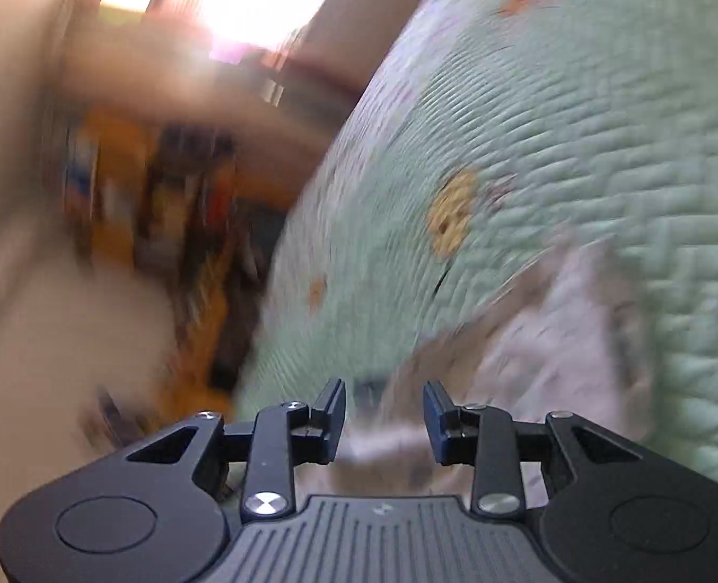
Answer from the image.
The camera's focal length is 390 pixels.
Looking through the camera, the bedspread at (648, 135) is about 14 centimetres away.
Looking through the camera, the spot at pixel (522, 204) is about 23 centimetres away.
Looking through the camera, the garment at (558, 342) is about 16 centimetres away.
